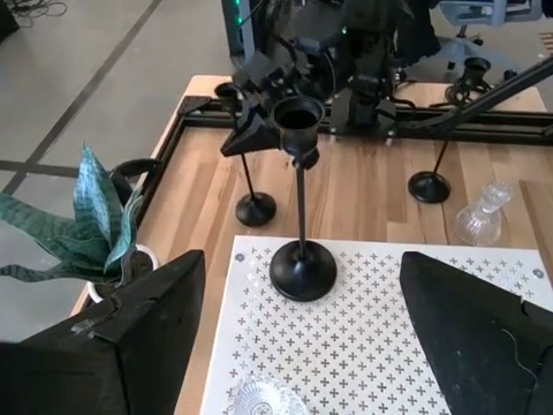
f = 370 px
true distance the spot at pixel (442,180) to the spot at pixel (206,143) ... 44.8cm.
camera depth of the spot at pixel (310,317) ... 35.9cm.
viewer distance to the spot at pixel (442,180) ... 63.3cm.
sensor-to-spot at pixel (532,142) distance ... 68.7cm.
distance from camera to the spot at pixel (78,30) ... 301.2cm.
